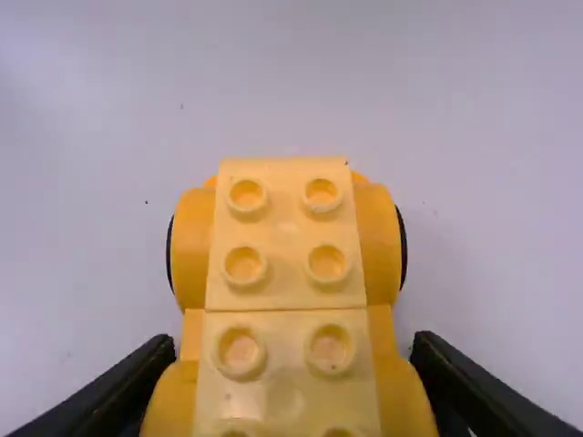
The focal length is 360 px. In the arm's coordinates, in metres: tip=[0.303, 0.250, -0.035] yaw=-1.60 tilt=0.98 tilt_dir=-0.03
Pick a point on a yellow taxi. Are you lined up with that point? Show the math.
Yellow taxi: pixel (287, 240)
Spot straight below the gripper: (295, 353)
Offset right in the picture: about -0.001 m
Offset up in the picture: about 0.016 m
Picture right, in the arm's axes = (cos(yaw), sin(yaw)) = (cos(-1.60), sin(-1.60)) = (-0.029, -1.000)
Picture up, in the arm's axes = (-sin(yaw), cos(yaw)) = (1.000, -0.029)
Move = offset right * picture right + offset up * picture up = -0.001 * (-0.029, -1.000) + 0.016 * (1.000, -0.029) = (0.016, 0.001) m
Target = tip + move = (0.303, 0.250) + (0.016, 0.001) = (0.319, 0.251) m
Length of the move = sqrt(0.016^2 + 0.001^2) = 0.016 m
Lined up (within 0.02 m)? 0.016 < 0.02, so yes
